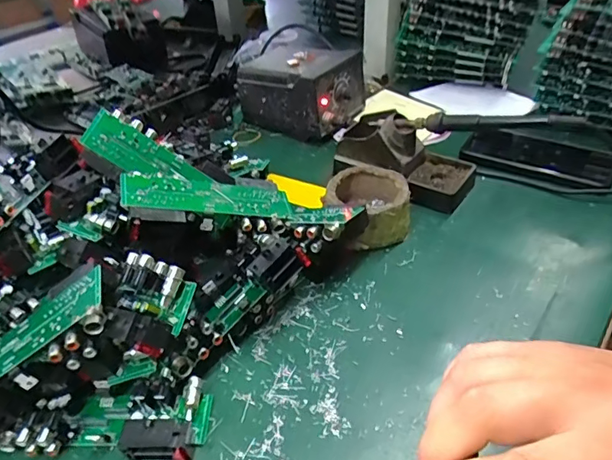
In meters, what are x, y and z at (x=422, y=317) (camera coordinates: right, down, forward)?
(0.097, 0.073, 0.394)

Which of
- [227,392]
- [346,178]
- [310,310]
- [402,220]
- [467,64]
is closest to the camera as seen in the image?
[227,392]

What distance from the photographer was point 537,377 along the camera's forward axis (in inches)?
7.47

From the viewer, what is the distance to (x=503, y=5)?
0.628 meters

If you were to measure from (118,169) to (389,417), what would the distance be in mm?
306

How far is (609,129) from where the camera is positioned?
572 millimetres

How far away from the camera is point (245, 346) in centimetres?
38.3

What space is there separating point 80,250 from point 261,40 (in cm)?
58.4

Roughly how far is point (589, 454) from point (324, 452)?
190mm

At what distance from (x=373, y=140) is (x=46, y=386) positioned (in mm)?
382

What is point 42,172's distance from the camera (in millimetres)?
414

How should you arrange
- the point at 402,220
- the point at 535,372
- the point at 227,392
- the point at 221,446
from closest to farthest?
the point at 535,372
the point at 221,446
the point at 227,392
the point at 402,220

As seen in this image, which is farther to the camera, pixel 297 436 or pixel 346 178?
pixel 346 178

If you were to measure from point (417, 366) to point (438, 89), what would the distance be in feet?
1.552

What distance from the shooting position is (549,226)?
1.561 ft

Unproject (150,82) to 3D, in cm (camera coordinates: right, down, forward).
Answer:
(-23.7, -22.4, 71.4)

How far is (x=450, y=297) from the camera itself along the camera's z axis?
41.0cm

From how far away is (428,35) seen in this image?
70.4 centimetres

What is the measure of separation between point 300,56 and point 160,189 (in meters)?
0.341

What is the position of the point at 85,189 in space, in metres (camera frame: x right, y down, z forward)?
(-0.183, -0.034, 0.391)

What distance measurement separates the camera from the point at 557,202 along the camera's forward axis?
50.4cm

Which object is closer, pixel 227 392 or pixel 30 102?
pixel 227 392

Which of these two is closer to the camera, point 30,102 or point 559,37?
point 559,37
